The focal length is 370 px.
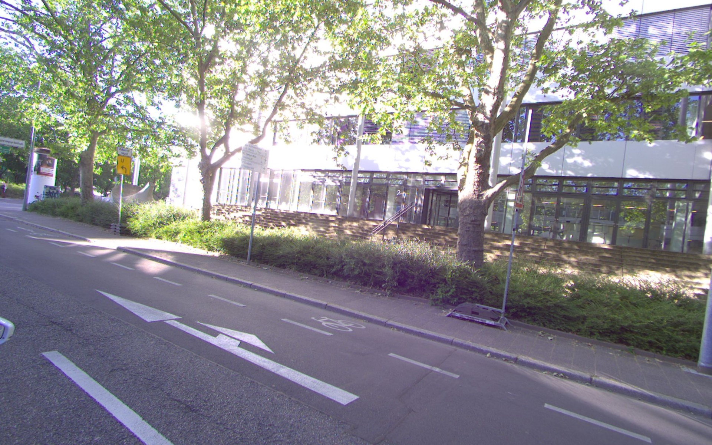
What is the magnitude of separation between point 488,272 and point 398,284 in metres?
2.10

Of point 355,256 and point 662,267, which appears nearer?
point 355,256

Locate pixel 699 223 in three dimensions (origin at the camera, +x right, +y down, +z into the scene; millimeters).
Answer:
(16196, -404, 17327)

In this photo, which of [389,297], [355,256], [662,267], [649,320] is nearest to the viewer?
[649,320]

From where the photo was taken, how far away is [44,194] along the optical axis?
22.6 meters

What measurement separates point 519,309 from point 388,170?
17.2 metres

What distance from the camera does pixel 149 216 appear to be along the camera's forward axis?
14.8 metres

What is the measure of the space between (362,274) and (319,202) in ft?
67.4

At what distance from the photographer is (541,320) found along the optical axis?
7.26m

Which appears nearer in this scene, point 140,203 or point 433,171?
point 140,203

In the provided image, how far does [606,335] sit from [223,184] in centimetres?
3201

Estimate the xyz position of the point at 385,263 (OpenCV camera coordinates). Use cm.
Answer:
(70, 73, 909)

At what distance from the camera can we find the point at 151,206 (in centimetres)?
1595

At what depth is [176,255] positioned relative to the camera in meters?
11.6

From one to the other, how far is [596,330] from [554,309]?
749 millimetres

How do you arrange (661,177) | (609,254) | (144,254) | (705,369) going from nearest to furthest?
(705,369), (144,254), (609,254), (661,177)

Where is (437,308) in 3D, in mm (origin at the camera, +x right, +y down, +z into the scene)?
(1766, 1617, 8086)

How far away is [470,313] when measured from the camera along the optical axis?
7.30 meters

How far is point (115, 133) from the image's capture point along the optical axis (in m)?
22.8

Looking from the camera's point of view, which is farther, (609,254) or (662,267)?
(609,254)

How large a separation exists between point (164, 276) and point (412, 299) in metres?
5.80

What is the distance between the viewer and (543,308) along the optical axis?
286 inches

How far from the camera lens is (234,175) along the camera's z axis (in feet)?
106
